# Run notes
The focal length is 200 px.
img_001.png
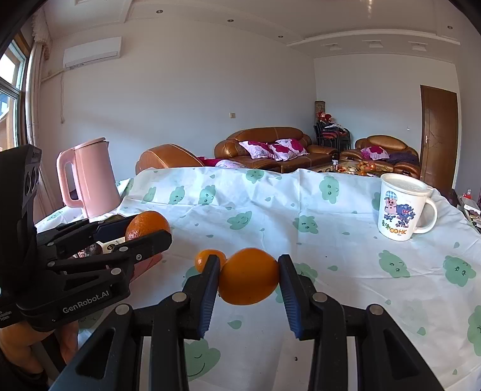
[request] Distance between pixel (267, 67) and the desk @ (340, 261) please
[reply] 390.4 centimetres
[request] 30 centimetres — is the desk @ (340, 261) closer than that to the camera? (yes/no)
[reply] yes
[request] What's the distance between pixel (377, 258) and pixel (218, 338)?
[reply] 23.9 centimetres
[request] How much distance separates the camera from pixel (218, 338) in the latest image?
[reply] 14.6 centimetres
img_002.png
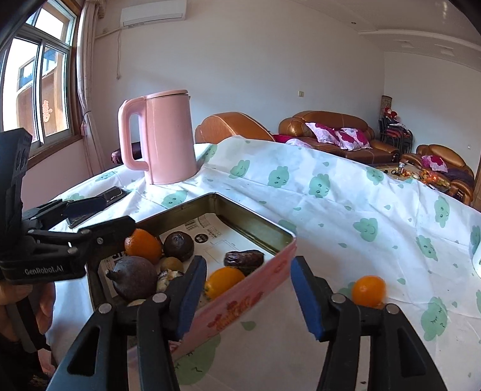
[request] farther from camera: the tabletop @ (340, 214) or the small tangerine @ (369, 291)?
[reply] the tabletop
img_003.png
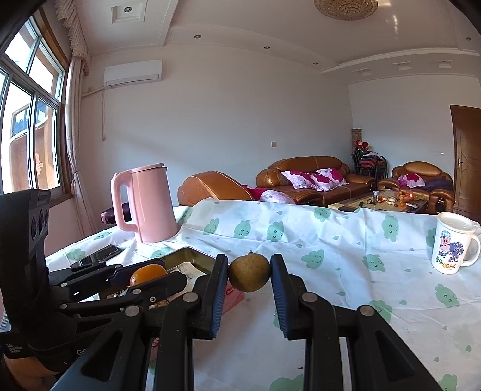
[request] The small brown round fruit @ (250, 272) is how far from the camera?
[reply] 10.3 centimetres
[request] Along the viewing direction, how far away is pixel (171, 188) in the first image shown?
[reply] 51.7 centimetres
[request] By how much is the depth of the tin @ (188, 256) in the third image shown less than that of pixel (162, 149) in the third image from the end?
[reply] 116.0 centimetres
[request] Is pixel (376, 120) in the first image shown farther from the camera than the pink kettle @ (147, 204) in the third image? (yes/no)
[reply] yes
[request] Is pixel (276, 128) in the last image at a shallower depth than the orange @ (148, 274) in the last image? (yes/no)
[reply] no
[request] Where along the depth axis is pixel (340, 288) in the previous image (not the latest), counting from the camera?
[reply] 17.4 centimetres
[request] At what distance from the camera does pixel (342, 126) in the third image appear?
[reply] 386.0 centimetres
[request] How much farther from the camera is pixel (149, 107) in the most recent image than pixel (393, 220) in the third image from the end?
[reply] 193.6 centimetres
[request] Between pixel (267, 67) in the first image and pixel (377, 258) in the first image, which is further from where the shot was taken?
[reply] pixel (267, 67) in the first image
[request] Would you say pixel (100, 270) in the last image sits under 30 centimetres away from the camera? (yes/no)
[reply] yes
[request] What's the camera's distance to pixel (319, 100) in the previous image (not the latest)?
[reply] 275.6 centimetres
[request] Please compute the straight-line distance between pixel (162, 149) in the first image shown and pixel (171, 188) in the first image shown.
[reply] 117.0 centimetres
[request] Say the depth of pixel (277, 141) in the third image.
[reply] 312.4 centimetres
